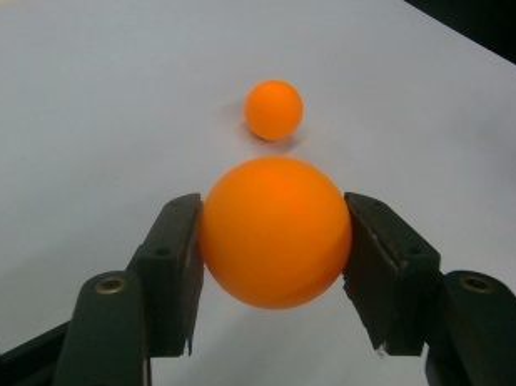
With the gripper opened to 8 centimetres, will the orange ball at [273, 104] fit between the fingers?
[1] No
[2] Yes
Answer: [2] Yes
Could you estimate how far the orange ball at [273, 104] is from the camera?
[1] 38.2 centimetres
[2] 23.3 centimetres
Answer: [2] 23.3 centimetres
